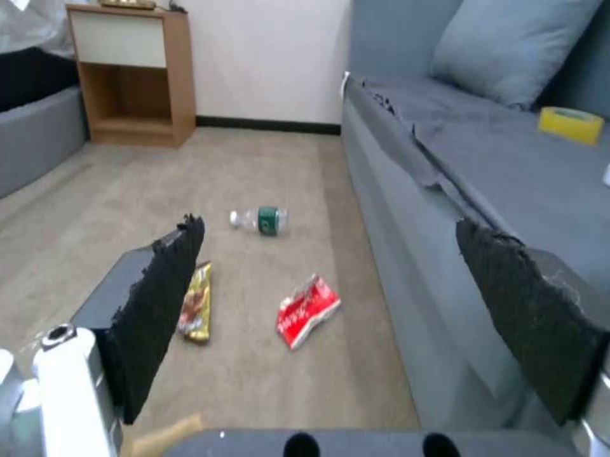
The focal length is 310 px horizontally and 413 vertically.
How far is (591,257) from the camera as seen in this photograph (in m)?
0.329

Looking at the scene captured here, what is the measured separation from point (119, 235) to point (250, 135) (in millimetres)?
915

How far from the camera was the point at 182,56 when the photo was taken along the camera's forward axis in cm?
151.4

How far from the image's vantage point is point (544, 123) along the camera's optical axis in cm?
75.6

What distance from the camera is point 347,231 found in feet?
3.348

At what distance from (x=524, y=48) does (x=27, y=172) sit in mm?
1685

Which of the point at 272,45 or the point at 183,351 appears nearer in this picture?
the point at 183,351

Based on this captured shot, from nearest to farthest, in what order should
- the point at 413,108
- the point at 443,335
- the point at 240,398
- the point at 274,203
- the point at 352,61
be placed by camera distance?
the point at 443,335 < the point at 240,398 < the point at 413,108 < the point at 274,203 < the point at 352,61

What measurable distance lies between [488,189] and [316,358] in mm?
395

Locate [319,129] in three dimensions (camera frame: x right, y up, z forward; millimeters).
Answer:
(79, 435, 1801)

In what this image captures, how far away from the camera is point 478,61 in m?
1.076

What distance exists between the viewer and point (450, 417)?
1.457ft

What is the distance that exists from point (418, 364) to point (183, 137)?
139.8 centimetres

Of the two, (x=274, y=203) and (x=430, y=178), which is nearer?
(x=430, y=178)

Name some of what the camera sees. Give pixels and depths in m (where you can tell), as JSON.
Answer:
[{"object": "gold-brown wrapper", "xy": [195, 303], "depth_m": 0.711}, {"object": "red-and-white packet", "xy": [307, 311], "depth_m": 0.703}, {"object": "small clear bottle", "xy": [259, 219]}]

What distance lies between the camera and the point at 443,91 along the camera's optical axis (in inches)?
41.81

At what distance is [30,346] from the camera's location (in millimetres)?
609

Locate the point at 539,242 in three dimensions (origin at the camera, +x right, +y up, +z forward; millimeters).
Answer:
(263, -12, 344)
